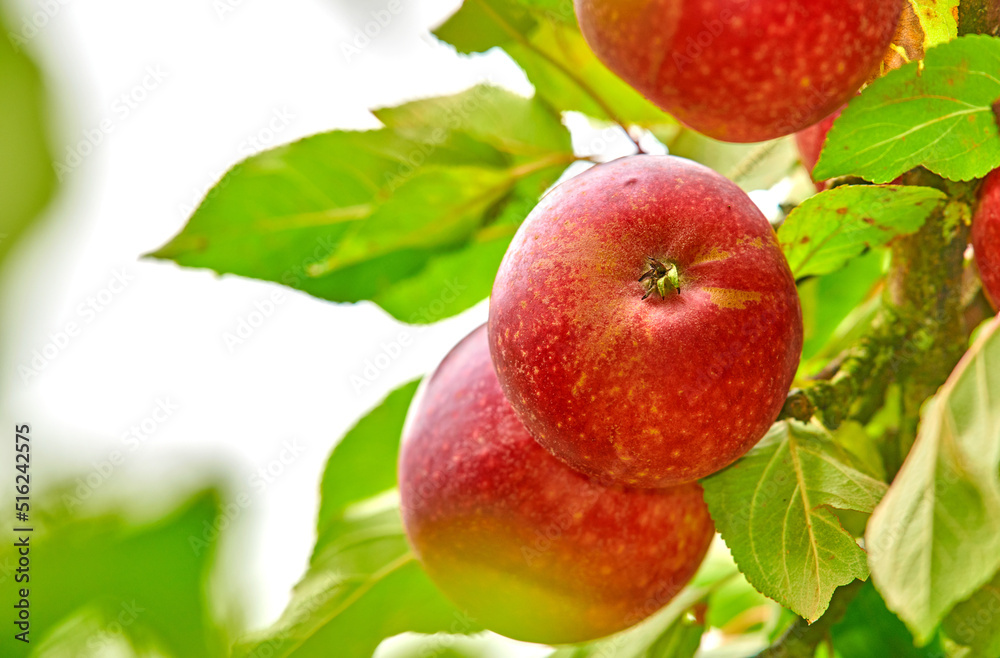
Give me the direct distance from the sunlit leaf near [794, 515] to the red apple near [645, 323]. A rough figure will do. 64 mm
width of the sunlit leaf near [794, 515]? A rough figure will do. 35 mm
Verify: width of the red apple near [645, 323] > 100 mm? no
